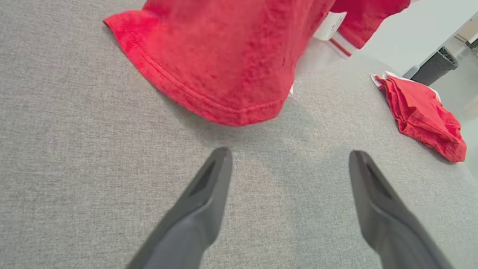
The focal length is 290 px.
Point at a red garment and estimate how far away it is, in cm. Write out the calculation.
Pixel: (428, 123)
Endpoints: (388, 74), (456, 161)
Apparent span = sqrt((456 - 388)^2 + (161 - 74)^2) = 110 px
Physical span ≈ 19.0 cm
Depth = focal length * physical span / apparent span = 290 * 19.0 / 110 = 50.1 cm
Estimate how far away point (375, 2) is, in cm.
23.1
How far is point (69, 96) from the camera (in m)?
0.21
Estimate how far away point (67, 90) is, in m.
0.21
